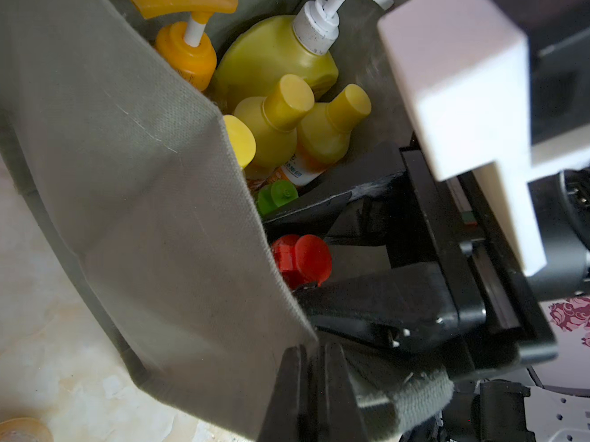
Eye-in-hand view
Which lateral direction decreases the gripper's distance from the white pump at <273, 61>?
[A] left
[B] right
A
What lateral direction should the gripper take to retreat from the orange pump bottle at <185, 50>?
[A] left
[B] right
B
